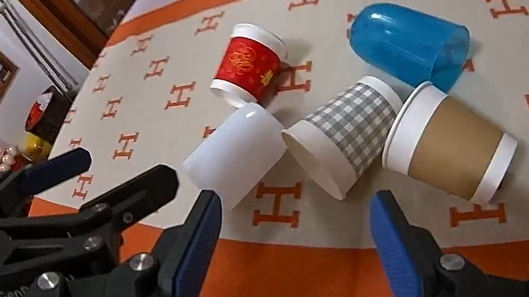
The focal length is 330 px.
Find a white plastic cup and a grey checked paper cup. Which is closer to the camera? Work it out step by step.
White plastic cup: at (236, 157), depth ≈ 28.1 cm
Grey checked paper cup: at (340, 134), depth ≈ 23.4 cm
Depths: 23.4 < 28.1
Closer to the camera: grey checked paper cup
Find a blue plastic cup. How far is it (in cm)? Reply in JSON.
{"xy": [409, 45], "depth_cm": 26.5}
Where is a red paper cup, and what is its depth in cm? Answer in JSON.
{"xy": [248, 65], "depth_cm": 33.9}
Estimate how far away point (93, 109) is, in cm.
53.9
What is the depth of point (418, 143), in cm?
20.9
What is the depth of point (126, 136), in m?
0.45
